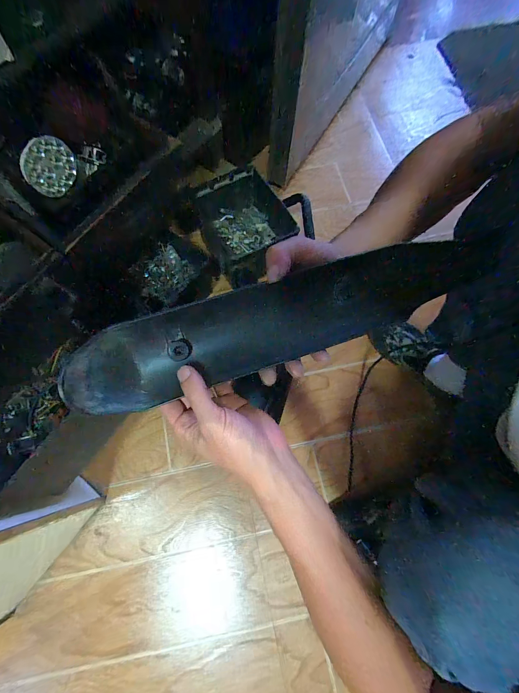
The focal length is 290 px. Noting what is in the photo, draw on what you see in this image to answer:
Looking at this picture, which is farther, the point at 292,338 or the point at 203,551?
the point at 203,551

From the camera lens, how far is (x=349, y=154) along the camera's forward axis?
901mm

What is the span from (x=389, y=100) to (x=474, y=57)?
39.6cm

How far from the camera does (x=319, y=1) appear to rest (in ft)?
2.27

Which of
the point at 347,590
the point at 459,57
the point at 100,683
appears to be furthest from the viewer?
the point at 459,57

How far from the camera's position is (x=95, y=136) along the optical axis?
20.70 inches

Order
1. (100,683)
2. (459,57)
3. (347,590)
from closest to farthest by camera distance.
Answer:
(347,590), (100,683), (459,57)

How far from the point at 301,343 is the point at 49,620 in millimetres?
689

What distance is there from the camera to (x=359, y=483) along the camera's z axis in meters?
0.59

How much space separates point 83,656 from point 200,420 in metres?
0.60

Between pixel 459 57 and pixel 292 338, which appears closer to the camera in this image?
pixel 292 338

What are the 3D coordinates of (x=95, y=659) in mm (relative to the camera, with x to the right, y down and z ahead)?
(-294, 560, 463)

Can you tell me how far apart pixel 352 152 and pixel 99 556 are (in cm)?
118.5

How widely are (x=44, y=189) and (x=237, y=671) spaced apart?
2.861 ft

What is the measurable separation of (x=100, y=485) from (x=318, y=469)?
448 mm

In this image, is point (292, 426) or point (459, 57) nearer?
point (292, 426)

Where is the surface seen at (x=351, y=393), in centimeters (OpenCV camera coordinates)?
(19.7, 10.9, 65.2)

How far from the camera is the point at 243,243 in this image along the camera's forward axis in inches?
28.45

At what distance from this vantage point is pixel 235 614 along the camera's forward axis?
1.627 ft

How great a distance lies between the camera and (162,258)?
0.65 meters

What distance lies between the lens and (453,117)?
95.7cm

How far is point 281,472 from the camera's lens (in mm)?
254

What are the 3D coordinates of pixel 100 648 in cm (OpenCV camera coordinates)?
(-28.7, 54.4, 46.7)
